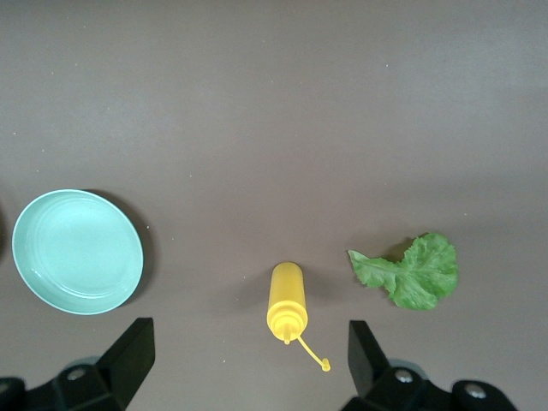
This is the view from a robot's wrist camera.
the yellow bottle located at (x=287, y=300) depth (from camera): 386 millimetres
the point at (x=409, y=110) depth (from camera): 462 millimetres
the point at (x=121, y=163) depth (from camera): 490 millimetres
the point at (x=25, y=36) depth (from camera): 459 millimetres
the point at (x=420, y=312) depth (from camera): 524 millimetres
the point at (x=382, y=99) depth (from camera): 460 millimetres
